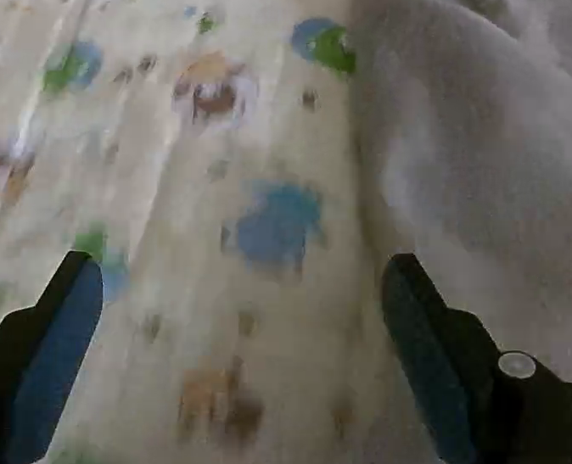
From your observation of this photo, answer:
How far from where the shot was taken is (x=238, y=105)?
18.8 cm

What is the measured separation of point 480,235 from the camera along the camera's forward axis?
0.516ft

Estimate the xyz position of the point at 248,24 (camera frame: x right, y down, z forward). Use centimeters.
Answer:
(-1.5, -8.2, 19.6)

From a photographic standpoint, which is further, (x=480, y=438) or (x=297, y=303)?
(x=297, y=303)

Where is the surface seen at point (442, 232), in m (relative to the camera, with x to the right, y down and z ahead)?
(0.048, 0.001, 0.159)

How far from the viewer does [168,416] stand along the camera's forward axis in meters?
0.153

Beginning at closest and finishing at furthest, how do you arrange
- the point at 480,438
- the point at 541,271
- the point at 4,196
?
the point at 480,438 → the point at 541,271 → the point at 4,196

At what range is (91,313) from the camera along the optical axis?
0.335ft

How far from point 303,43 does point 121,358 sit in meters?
0.133

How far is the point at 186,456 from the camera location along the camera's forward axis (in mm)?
148

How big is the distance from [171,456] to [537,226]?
0.438 ft

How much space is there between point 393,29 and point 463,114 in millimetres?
43

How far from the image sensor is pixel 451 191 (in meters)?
0.162

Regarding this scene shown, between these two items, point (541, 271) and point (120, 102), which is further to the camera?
point (120, 102)

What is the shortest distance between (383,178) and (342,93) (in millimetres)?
39

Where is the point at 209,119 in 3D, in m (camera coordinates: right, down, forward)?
(-0.028, -0.041, 0.186)

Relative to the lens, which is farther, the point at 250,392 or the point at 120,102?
the point at 120,102

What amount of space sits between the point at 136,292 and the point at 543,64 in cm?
17.1

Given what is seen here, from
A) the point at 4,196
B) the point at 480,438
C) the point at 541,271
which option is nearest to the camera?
the point at 480,438

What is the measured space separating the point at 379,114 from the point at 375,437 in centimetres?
10.9

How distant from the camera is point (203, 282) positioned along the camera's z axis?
0.553 feet

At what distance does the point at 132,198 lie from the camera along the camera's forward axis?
0.177m

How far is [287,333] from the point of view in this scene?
0.164 metres
